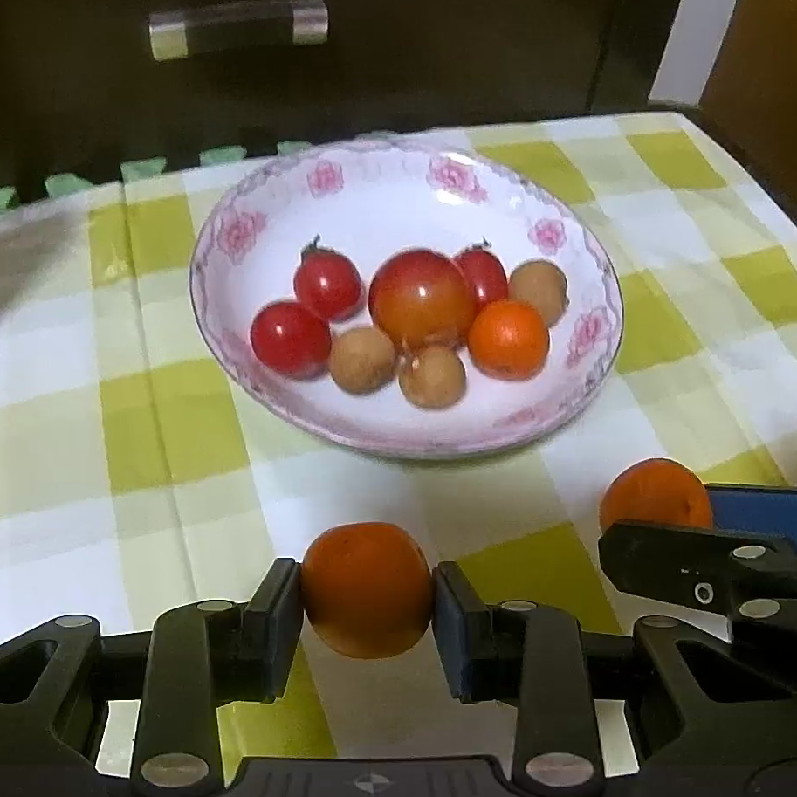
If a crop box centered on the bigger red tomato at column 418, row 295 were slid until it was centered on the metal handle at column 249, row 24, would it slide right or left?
left
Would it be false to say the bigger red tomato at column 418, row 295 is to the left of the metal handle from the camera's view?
yes
